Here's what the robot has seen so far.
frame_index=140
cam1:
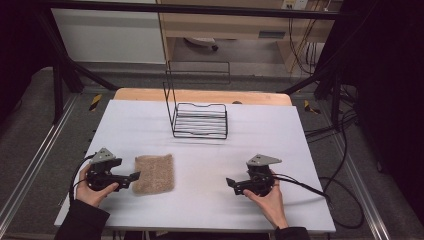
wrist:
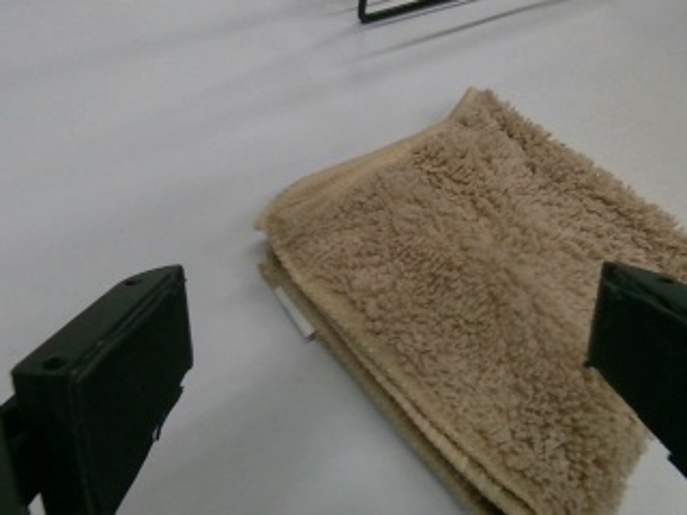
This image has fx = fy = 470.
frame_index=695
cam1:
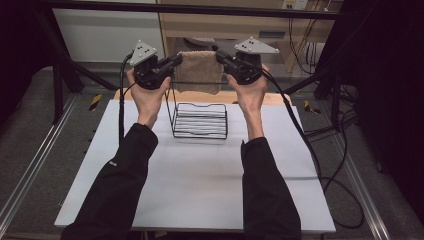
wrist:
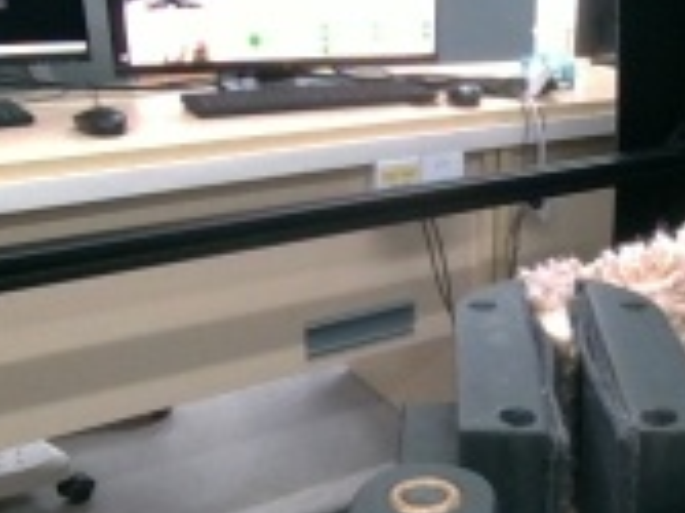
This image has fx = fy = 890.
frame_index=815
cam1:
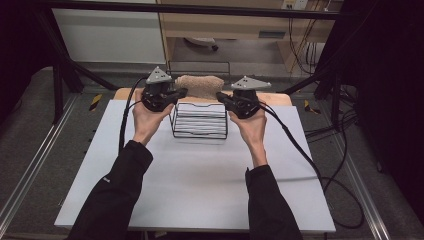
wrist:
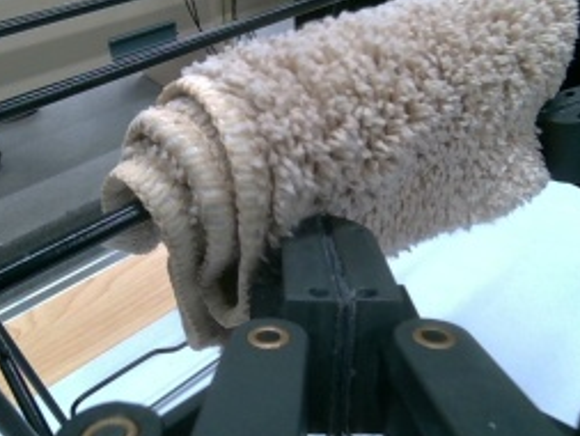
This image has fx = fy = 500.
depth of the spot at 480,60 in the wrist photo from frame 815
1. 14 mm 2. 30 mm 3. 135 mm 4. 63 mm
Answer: 3.
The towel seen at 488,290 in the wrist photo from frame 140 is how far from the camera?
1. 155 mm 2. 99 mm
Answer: 1.
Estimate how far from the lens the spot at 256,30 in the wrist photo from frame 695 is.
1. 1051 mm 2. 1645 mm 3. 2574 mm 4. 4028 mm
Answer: 2.
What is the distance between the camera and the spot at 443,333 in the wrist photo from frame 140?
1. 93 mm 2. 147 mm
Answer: 2.
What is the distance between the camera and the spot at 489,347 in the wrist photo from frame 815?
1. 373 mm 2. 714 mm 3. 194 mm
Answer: 1.
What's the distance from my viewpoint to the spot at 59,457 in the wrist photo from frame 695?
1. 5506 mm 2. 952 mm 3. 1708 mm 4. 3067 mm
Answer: 3.
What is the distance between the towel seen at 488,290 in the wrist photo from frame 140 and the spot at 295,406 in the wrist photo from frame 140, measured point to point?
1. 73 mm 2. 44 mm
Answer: 1.
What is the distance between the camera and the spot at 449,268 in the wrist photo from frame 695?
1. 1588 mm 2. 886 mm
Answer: 1.
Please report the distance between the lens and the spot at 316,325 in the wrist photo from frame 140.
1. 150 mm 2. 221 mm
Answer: 1.
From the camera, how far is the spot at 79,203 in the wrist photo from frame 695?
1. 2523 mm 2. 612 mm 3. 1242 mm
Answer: 3.
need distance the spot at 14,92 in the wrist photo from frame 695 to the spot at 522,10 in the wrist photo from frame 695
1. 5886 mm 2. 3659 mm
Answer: 2.
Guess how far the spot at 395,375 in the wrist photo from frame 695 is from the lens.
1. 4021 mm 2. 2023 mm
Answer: 2.
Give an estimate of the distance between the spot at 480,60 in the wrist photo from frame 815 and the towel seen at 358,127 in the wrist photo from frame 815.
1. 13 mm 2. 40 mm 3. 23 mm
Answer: 2.
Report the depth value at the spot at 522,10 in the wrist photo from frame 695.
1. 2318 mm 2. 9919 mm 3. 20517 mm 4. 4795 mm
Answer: 4.
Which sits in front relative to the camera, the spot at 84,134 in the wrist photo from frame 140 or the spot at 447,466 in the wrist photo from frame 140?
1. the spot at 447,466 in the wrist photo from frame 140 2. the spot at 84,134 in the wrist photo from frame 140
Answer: 1.
